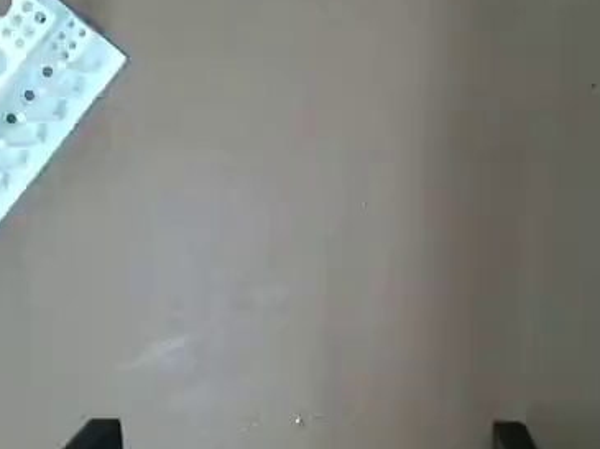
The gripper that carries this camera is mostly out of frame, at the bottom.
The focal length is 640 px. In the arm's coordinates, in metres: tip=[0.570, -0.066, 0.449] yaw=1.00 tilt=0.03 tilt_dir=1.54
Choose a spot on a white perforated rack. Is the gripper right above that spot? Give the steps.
White perforated rack: at (0, 79)
Spot straight below the gripper: (332, 224)
Gap right in the picture ≈ -0.253 m
Gap up in the picture ≈ 0.125 m
Picture right, in the arm's axes = (cos(yaw), sin(yaw)) = (cos(1.00), sin(1.00)) = (0.540, 0.841)
Picture up, in the arm's axes = (-sin(yaw), cos(yaw)) = (-0.841, 0.540)
Move = gap right * picture right + gap up * picture up = -0.253 * (0.540, 0.841) + 0.125 * (-0.841, 0.540) = (-0.242, -0.145) m
Goal = tip + move = (0.570, -0.066) + (-0.242, -0.145) = (0.328, -0.211) m
Length of the move = sqrt((-0.242)^2 + (-0.145)^2) = 0.282 m
Lined up (within 0.02 m)? 0.282 >= 0.02, so no
